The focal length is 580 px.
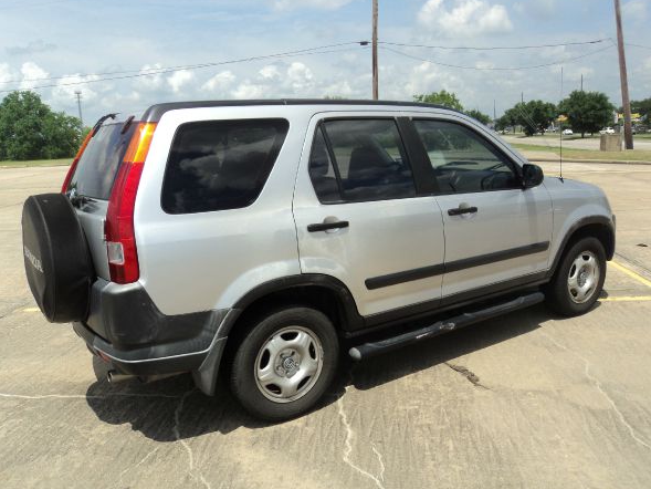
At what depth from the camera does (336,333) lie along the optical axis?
3592 mm

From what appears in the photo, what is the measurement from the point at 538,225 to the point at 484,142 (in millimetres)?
768

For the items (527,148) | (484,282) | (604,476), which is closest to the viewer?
(604,476)

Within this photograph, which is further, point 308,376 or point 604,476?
point 308,376

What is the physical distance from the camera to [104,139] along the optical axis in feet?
11.4

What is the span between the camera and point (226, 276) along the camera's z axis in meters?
3.00

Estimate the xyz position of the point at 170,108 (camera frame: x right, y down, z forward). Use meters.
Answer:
(-0.80, -0.70, 2.97)

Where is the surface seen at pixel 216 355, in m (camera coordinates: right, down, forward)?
(-0.58, 0.59, 3.04)

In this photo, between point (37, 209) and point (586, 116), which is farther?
point (586, 116)

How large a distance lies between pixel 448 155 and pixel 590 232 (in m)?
1.67

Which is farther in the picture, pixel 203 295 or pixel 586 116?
pixel 586 116

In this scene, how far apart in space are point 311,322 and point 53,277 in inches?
55.6

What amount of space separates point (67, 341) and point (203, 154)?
2710 millimetres

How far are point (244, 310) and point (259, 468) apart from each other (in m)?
0.82

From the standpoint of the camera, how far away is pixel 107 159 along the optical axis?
3258 millimetres

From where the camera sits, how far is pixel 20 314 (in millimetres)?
5605

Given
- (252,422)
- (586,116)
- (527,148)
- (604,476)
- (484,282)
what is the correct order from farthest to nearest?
(586,116)
(527,148)
(484,282)
(252,422)
(604,476)

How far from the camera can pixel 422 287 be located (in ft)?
12.5

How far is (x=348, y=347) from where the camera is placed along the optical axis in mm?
4281

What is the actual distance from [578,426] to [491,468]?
2.31 feet

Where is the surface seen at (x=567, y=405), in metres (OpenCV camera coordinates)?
(1.45, 0.97, 3.48)

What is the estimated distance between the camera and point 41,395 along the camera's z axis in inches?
151

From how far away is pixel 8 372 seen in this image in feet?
13.9
